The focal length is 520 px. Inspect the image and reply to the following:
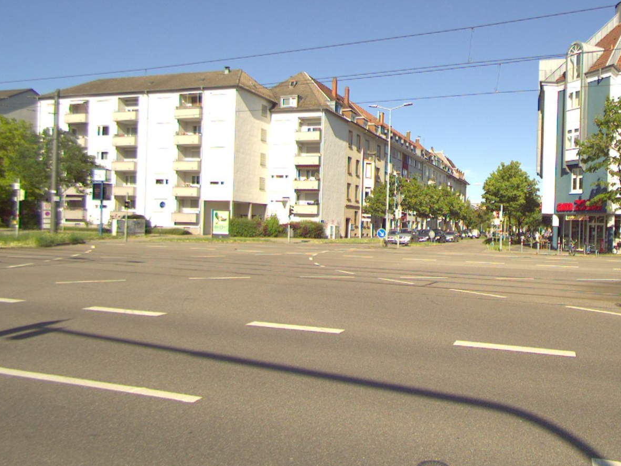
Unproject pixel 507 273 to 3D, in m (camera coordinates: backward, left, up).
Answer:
(-14.99, -5.98, -1.19)

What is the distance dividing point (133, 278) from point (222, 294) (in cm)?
346

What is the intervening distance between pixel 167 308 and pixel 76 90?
61.9 metres

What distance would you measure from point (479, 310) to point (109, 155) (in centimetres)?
5972

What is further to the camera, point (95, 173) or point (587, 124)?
point (95, 173)

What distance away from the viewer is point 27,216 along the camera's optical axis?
63037 millimetres

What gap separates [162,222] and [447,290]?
51474 mm

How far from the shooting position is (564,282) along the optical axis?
12.6 metres

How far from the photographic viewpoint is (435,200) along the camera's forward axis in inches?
3062

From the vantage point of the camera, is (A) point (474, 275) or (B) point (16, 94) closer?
(A) point (474, 275)

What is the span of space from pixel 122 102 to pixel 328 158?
943 inches

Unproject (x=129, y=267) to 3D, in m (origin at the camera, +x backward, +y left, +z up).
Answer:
(-15.27, 4.92, -0.92)

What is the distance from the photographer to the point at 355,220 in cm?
6847

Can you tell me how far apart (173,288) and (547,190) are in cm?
3873

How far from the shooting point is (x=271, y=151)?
60716 millimetres

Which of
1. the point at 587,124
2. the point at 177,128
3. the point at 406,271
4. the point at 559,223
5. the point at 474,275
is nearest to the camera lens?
the point at 474,275

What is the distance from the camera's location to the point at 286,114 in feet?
196

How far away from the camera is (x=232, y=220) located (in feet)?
170

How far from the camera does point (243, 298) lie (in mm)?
9628

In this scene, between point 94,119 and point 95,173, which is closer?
point 95,173

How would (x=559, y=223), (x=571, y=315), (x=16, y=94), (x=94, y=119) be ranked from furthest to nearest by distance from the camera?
(x=16, y=94)
(x=94, y=119)
(x=559, y=223)
(x=571, y=315)

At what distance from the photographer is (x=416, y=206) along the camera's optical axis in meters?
78.1

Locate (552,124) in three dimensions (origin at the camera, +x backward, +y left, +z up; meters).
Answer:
(-41.79, -20.76, 9.03)
